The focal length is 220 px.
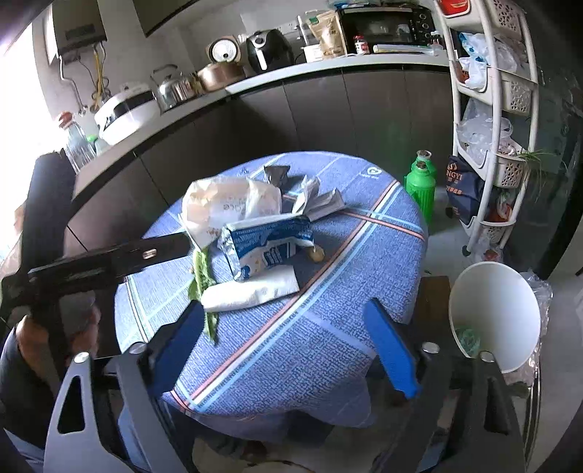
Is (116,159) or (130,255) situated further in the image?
(116,159)

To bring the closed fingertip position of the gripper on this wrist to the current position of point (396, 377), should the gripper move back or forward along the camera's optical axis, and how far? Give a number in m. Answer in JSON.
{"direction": "back", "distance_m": 0.059}

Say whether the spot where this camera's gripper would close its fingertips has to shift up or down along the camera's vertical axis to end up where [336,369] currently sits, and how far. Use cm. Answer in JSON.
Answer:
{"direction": "down", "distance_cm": 7.3}

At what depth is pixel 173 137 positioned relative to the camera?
0.722 meters

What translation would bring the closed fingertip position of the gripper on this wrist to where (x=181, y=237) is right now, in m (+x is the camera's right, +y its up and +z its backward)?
(-0.080, 0.042, -0.028)

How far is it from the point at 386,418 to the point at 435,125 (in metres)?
1.261

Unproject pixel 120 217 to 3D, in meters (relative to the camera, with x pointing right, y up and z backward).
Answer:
(-0.508, 0.085, -0.546)

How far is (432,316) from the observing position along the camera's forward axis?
46.4 cm

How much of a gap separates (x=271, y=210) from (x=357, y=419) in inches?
14.42

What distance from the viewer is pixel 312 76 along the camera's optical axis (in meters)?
0.855

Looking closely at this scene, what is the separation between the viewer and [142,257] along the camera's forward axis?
125 millimetres

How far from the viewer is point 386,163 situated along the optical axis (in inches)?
42.33

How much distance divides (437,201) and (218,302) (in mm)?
1256

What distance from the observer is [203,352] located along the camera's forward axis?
0.216m

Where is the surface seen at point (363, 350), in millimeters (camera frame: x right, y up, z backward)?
(70, -95, -176)

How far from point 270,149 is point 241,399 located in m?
1.239

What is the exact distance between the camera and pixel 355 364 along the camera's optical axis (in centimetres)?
17.0

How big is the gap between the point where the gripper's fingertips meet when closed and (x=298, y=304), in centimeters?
10.8

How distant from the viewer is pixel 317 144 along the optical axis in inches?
43.85

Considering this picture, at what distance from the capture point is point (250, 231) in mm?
243

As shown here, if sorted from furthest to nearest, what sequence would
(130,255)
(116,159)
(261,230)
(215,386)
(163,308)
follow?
(116,159), (163,308), (261,230), (215,386), (130,255)

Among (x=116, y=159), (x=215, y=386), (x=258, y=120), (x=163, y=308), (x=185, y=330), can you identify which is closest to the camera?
(x=185, y=330)

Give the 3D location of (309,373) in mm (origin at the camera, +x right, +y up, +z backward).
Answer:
(21, -115, -175)

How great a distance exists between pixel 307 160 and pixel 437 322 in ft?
1.682

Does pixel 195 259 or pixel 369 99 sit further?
pixel 369 99

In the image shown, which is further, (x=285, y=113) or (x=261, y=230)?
(x=285, y=113)

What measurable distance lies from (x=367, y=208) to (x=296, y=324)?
0.641 feet
